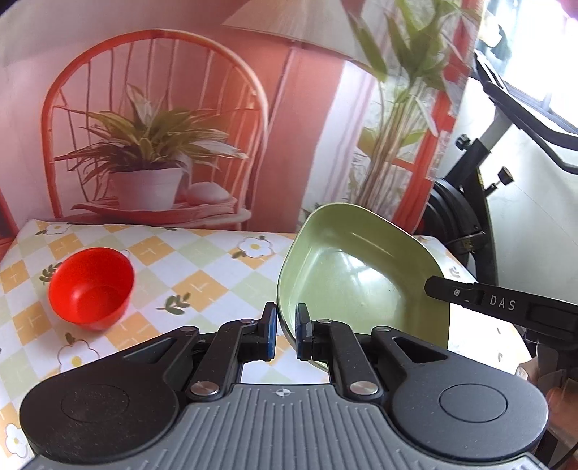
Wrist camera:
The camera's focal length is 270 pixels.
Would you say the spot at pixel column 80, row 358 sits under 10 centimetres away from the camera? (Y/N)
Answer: N.
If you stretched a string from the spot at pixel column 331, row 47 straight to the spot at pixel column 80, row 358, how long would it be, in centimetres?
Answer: Around 58.9 centimetres.
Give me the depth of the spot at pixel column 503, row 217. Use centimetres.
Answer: Around 78.6 centimetres.
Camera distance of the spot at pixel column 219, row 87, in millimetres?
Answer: Around 373 millimetres.
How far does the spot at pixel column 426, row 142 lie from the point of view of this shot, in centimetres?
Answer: Around 59.3 centimetres.
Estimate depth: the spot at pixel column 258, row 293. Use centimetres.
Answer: Around 37.1 centimetres.
